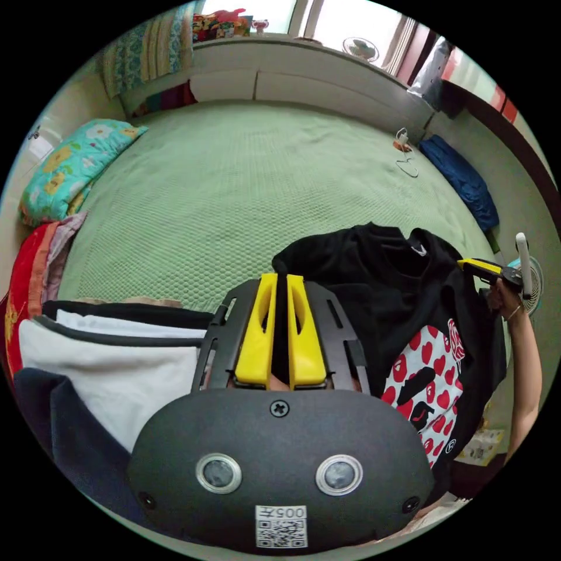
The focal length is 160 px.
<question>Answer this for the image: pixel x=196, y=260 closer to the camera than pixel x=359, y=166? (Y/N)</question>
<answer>Y</answer>
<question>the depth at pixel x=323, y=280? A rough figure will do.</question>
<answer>Roughly 21 cm</answer>
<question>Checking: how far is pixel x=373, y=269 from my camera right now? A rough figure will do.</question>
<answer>Roughly 23 cm</answer>
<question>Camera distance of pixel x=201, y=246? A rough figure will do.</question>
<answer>Roughly 22 cm</answer>
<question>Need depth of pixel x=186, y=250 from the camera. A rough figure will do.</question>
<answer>Roughly 21 cm</answer>
